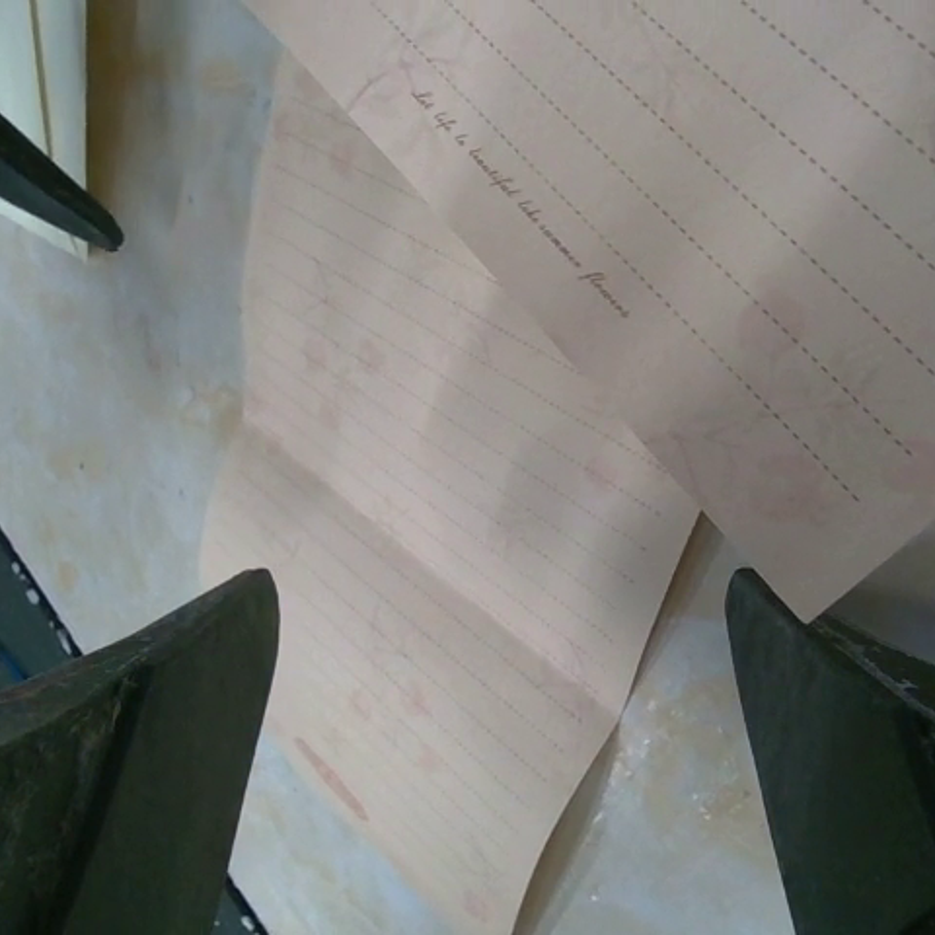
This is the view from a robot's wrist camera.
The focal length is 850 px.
The along-axis distance from the fingertips to the pale sheet @ (460,515) works out to 1.5 inches.
Laterally, the pale sheet @ (460,515) lies away from the gripper tips by 0.4 inches left.
